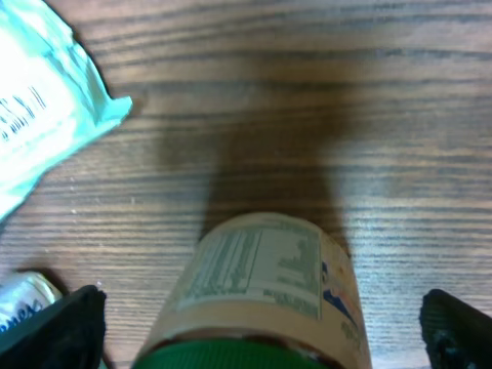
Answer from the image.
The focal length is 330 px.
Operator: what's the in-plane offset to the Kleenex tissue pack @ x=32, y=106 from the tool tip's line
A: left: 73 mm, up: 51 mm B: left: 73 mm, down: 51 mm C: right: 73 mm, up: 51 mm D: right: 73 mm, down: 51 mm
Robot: A: left: 73 mm, up: 51 mm
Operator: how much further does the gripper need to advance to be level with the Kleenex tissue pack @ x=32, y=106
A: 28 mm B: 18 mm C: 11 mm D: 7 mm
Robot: A: 28 mm
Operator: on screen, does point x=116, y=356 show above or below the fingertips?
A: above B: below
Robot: B: below
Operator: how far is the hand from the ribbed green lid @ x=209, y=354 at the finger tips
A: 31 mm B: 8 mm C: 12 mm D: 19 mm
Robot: A: 31 mm
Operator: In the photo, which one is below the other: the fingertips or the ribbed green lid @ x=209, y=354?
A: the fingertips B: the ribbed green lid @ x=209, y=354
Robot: B: the ribbed green lid @ x=209, y=354
